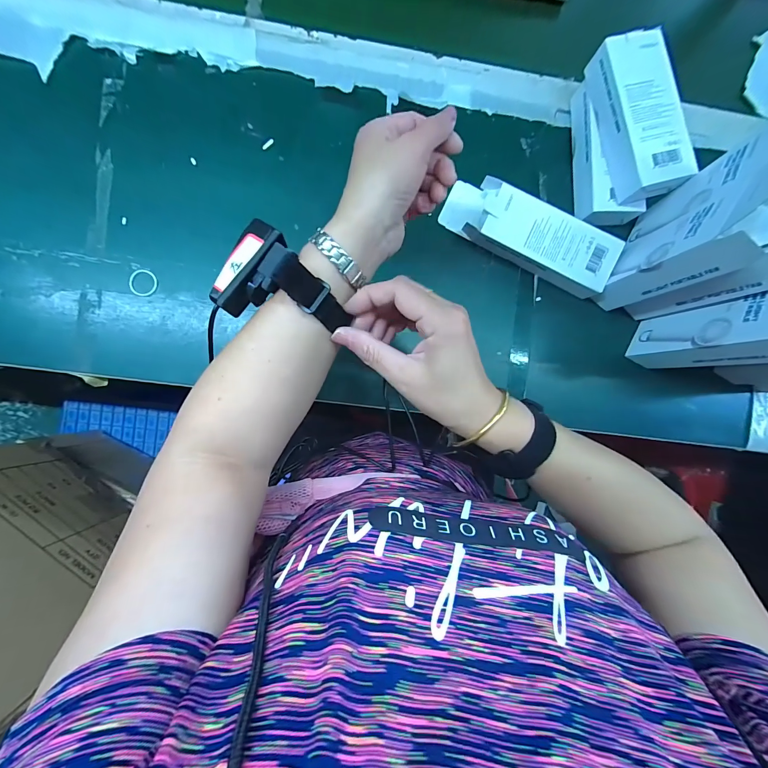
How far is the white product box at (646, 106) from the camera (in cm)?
37.6
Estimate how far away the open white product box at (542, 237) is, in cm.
40.9
